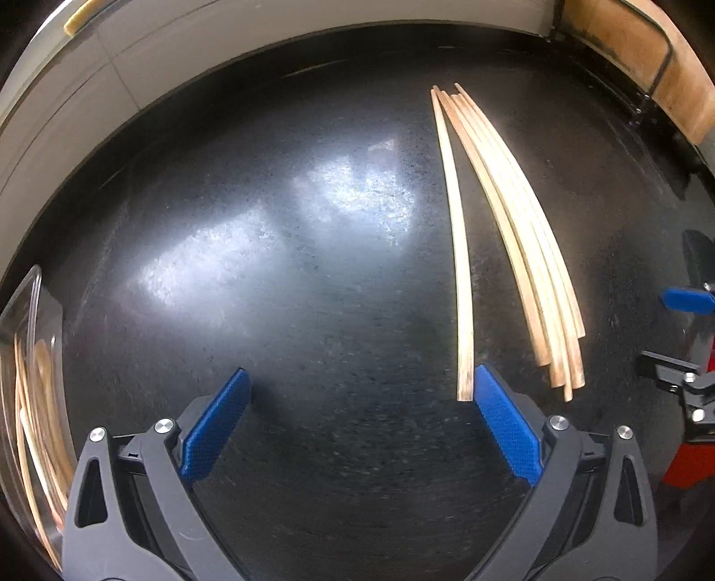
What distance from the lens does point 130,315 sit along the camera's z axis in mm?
131

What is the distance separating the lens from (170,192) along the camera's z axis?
16.5 centimetres

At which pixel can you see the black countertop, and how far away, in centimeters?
[277, 268], 13.7 centimeters

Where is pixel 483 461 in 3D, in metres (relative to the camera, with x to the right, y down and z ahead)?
(0.058, 0.079, 0.100)

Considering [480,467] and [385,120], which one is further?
[385,120]

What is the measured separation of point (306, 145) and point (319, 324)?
0.417ft

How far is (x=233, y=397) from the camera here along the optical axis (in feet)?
0.32

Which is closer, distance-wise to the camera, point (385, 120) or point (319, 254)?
point (319, 254)

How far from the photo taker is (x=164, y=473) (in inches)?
1.76

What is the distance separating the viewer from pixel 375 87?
7.91 inches

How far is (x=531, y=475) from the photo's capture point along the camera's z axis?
0.05 meters

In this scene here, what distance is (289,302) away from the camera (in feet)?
0.43

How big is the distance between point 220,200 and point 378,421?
159 mm

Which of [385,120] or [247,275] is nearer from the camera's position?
[247,275]

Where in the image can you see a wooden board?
[648, 54]

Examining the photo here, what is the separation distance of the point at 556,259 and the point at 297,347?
148 mm

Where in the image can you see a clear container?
(27, 380)

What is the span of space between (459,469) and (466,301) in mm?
81

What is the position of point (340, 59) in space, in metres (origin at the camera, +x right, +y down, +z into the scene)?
(-0.020, -0.260, 0.229)

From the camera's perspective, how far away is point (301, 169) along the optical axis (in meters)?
0.16
